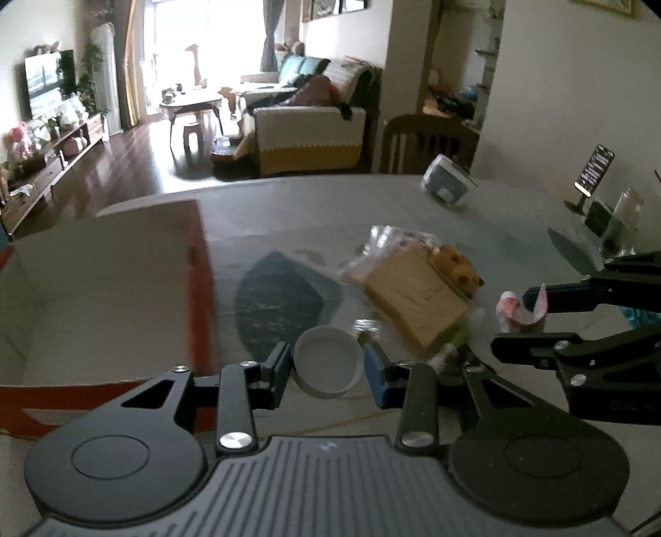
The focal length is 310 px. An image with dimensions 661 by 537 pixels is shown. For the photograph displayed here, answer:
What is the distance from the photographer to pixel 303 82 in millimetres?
1996

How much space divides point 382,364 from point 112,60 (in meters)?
4.842

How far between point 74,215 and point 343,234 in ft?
8.006

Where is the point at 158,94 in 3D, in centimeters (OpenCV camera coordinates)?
(-249.2, -266.3, 348.2)

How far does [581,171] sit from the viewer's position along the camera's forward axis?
69.1cm

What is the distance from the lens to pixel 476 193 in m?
0.615

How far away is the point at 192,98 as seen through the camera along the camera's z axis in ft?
8.898

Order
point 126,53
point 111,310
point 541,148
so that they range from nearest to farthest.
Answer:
point 111,310, point 541,148, point 126,53

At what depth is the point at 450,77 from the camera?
3866 millimetres

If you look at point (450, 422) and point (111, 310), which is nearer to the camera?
point (450, 422)

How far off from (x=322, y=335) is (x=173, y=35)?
4874 mm

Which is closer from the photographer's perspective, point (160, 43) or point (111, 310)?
point (111, 310)

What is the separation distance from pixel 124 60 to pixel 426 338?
485.9cm

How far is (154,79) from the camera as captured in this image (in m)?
3.306

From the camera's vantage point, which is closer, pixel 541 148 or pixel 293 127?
pixel 541 148

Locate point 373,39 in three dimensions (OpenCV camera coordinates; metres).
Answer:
(0.328, -1.686, 1.719)

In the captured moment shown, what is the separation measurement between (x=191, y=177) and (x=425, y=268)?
2435mm

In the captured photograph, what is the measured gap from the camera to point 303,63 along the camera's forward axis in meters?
2.769

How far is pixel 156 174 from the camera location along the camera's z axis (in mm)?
2303

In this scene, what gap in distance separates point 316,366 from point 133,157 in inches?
136.48

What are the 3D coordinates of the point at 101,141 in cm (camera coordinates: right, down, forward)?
(-306.6, -182.7, 307.1)

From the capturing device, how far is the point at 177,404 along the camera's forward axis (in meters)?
0.072

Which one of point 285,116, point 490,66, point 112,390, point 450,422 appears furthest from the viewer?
point 490,66
